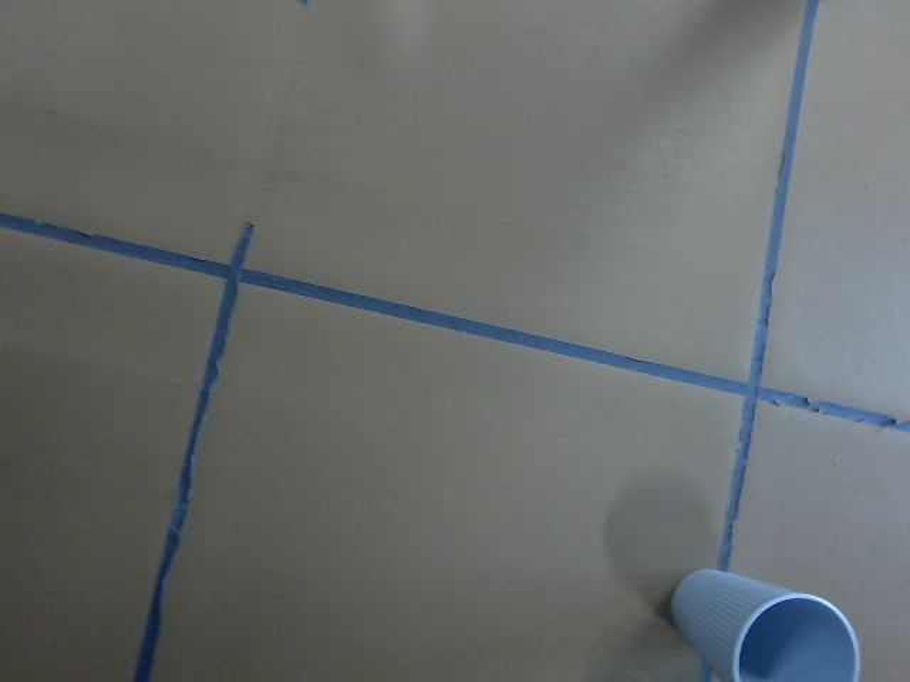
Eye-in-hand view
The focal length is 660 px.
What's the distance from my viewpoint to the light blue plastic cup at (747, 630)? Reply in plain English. About 18.8 inches from the camera.
